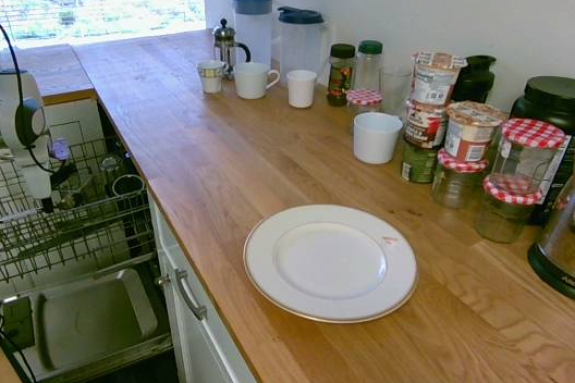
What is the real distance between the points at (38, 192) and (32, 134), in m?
0.146
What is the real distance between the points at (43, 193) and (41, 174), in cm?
4.3
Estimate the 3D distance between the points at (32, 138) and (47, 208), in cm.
26.4
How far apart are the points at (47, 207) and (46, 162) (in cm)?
17.1
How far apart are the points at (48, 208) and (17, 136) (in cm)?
28.3
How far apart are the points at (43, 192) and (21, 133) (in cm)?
16.0
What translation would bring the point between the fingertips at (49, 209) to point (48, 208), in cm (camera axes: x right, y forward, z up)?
0.3, -1.1, 0.3
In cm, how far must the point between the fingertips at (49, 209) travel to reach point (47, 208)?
1.3
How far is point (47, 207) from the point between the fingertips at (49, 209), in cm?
1.6
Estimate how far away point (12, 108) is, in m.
0.771
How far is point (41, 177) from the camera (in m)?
0.879
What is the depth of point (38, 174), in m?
0.874
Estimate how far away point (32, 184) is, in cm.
87.5
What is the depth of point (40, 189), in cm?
88.7
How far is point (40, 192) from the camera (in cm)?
88.9
